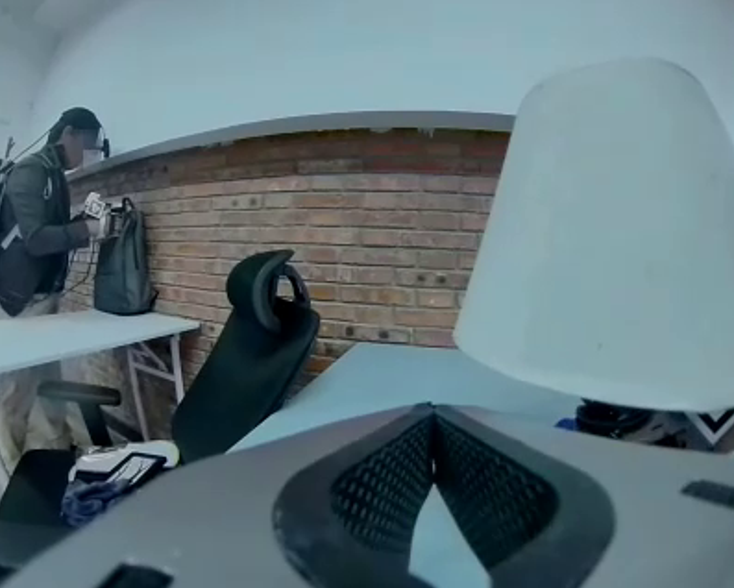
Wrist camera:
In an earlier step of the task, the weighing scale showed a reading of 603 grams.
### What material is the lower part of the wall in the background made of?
Exposed reddish-brown brick

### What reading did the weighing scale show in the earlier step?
The weighing scale showed a reading of 603 grams.

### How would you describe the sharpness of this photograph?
The image is somewhat soft and lacks fine detail.

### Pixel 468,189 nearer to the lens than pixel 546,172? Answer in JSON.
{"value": false}

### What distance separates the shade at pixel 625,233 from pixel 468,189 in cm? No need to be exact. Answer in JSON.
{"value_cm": 77}

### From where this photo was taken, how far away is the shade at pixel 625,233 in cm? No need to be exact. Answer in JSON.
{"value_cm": 8}

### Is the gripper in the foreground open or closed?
The gripper appears to be closed, with its fingertips meeting.

